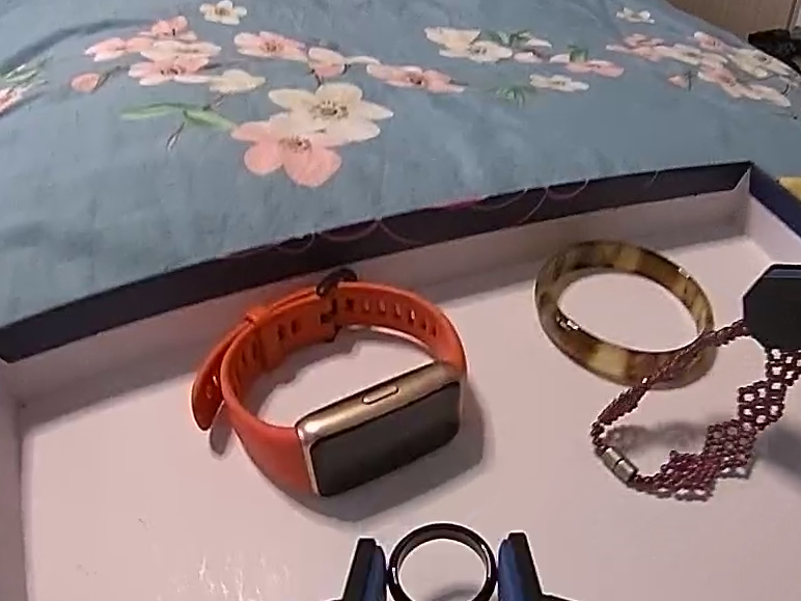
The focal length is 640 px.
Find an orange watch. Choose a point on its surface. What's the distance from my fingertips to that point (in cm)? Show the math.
Where the fingertips would meet: pixel (437, 560), depth ~ 13.1 cm
Orange watch: pixel (382, 429), depth ~ 15.1 cm
Ahead = object depth - fingertip depth = 15.1 - 13.1 = 2.0 cm
Right of the fingertips ~ -1.3 cm
Down from the fingertips ~ -2.6 cm
Total distance = sqrt(ahead**2 + right**2 + down**2) = sqrt(2.0**2 + (-1.3)**2 + (-2.6)**2) = 3.5 cm
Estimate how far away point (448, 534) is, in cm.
14.2
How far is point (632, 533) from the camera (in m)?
0.16
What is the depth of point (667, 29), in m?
0.78
